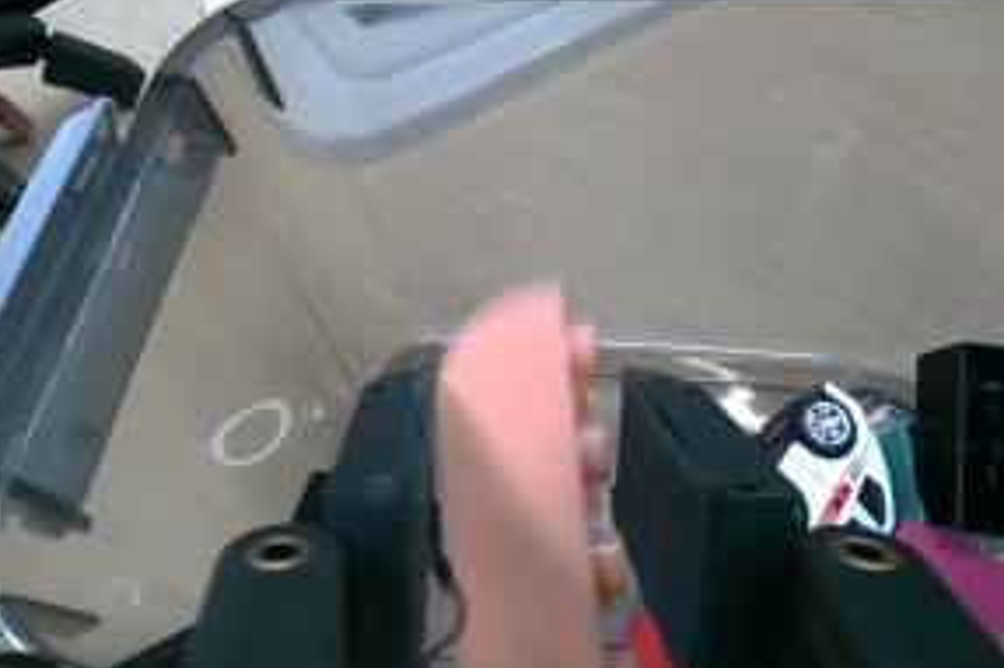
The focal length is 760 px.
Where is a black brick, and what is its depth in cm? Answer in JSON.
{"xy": [1002, 438], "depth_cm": 18.7}
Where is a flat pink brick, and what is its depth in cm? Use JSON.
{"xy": [519, 526], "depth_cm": 8.9}
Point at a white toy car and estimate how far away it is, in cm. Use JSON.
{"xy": [837, 452], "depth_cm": 19.1}
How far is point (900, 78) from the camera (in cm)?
17.0
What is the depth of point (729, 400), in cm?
25.2
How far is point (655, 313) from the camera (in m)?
0.261
